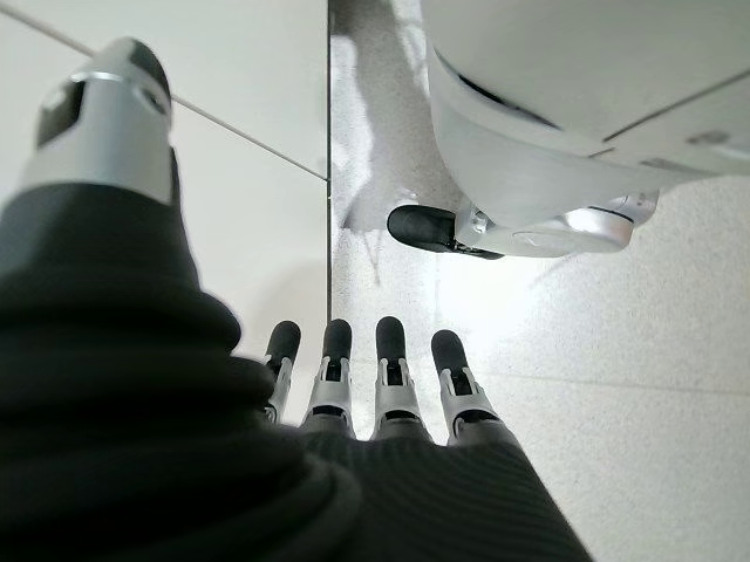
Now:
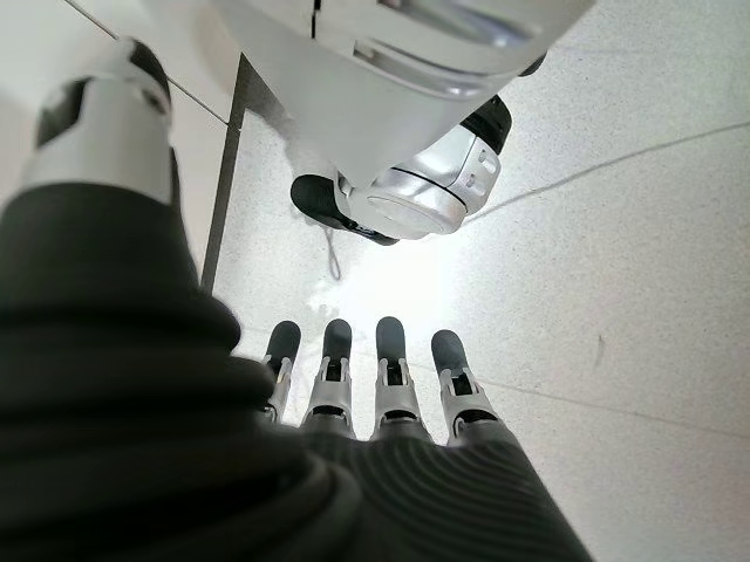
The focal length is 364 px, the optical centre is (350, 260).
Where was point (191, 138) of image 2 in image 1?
[304, 202]
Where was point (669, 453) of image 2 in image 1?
out of view
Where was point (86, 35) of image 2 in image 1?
[240, 149]
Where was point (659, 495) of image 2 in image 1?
out of view
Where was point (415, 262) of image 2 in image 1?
[527, 270]
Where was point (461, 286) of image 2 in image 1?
[584, 286]
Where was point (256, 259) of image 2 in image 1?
[365, 295]
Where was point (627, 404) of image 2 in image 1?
out of view
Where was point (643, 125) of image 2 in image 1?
out of view
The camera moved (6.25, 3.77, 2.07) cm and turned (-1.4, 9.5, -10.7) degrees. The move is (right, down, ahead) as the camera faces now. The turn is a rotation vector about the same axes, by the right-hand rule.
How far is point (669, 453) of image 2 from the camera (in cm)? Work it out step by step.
In image 1: out of view, so can't triangulate
Depth by eye: about 60.3 cm
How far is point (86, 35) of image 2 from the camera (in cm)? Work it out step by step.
In image 1: (240, 149)
Lens distortion: too large to triangulate
Depth by eye: about 25.5 cm
